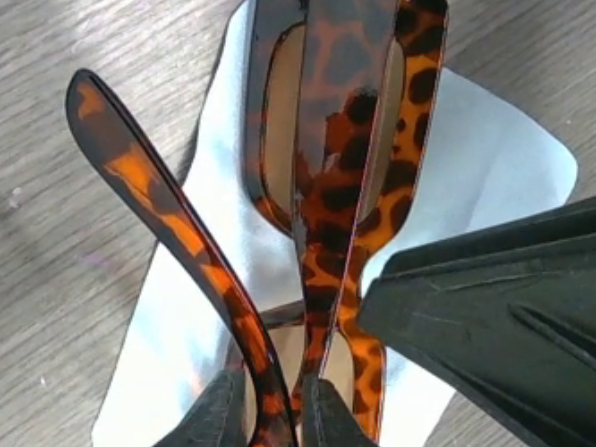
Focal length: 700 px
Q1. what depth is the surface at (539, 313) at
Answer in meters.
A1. 0.153

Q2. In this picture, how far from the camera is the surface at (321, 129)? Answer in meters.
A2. 0.161

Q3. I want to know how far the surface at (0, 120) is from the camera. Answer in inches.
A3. 5.9

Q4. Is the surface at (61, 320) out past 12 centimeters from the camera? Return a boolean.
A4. true

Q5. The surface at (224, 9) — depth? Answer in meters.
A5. 0.168

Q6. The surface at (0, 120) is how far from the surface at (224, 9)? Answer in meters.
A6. 0.056

